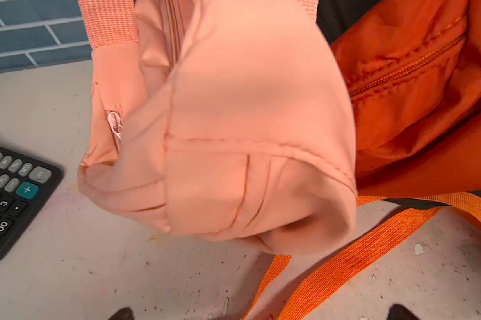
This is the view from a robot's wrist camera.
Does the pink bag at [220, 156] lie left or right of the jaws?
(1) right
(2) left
2
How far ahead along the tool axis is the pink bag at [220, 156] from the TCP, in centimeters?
1.4 centimeters
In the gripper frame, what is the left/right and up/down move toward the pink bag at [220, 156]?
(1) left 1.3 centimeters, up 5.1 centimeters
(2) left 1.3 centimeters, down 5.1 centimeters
1
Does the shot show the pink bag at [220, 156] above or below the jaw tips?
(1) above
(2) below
1
